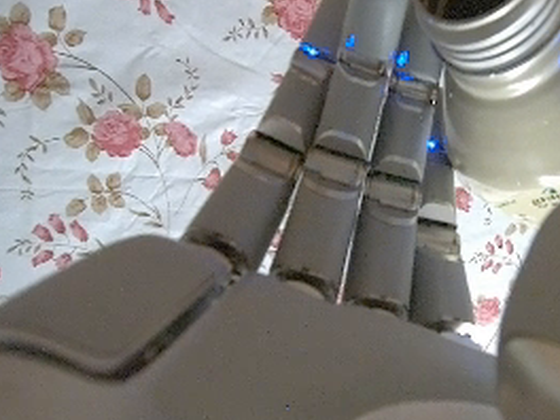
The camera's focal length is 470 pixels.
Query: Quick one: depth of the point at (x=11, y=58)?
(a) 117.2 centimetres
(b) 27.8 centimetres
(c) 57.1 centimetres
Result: (c)
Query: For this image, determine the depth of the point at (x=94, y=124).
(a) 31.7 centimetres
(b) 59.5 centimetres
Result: (b)
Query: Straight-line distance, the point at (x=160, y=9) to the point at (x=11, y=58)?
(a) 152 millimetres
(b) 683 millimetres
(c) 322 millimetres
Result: (a)
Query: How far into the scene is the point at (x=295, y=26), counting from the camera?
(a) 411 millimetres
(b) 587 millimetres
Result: (b)
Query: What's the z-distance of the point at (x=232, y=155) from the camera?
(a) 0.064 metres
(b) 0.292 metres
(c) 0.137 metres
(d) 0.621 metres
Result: (d)
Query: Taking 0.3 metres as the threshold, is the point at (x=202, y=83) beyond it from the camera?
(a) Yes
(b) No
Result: (a)
